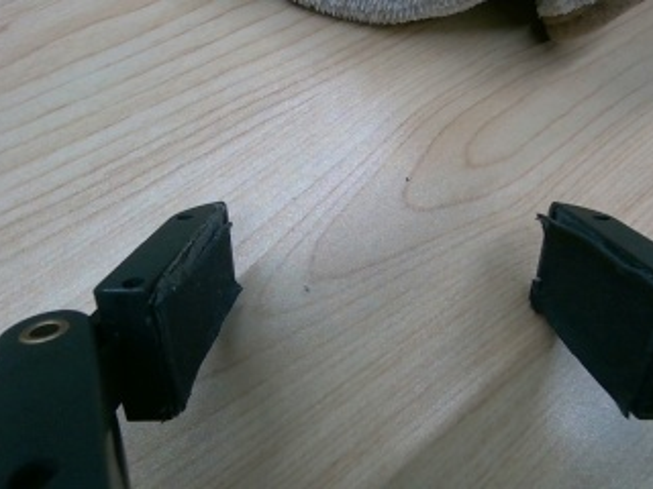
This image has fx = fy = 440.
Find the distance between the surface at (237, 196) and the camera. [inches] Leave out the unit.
4.6

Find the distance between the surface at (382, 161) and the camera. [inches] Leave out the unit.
4.7

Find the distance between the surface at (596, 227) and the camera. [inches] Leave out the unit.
2.9

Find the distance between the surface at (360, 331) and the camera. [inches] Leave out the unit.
3.9

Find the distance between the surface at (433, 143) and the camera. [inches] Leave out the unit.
4.8

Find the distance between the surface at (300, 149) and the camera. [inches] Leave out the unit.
4.8

